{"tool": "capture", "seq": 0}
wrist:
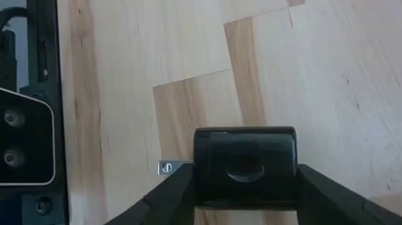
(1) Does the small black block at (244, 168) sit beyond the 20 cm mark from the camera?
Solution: no
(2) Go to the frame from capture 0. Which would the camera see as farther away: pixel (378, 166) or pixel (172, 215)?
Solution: That's pixel (378, 166).
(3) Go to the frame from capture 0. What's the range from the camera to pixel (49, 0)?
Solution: Depth: 18 cm.
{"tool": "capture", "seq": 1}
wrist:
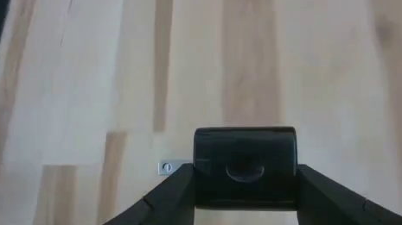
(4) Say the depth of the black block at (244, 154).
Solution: Looks like 10 cm.
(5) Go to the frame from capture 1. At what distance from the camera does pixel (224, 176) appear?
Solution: Roughly 10 cm.
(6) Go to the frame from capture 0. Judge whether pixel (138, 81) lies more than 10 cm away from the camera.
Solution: yes
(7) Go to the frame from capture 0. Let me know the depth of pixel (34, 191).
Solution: Somewhere near 13 cm.
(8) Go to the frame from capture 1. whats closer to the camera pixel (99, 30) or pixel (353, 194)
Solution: pixel (353, 194)
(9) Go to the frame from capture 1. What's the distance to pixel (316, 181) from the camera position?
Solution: Its depth is about 8 cm.
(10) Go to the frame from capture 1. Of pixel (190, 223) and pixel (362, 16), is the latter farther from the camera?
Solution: yes
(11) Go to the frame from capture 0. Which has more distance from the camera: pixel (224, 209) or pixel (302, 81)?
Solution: Farther: pixel (302, 81)
